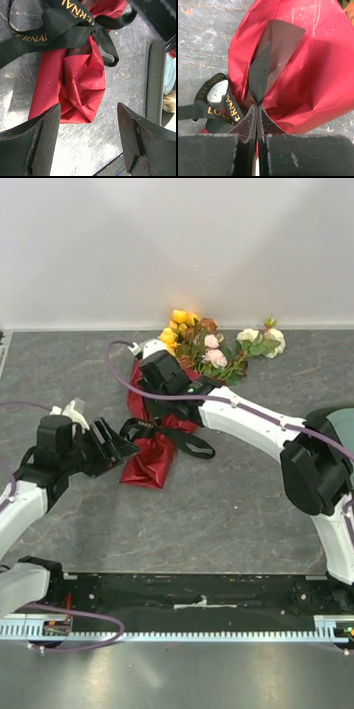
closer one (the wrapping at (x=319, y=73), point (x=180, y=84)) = the wrapping at (x=319, y=73)
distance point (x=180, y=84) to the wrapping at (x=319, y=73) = 24 cm
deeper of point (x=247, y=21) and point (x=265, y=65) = point (x=247, y=21)
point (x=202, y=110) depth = 19 cm
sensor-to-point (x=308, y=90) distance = 22 cm
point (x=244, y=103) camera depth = 22 cm
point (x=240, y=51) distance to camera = 23 cm
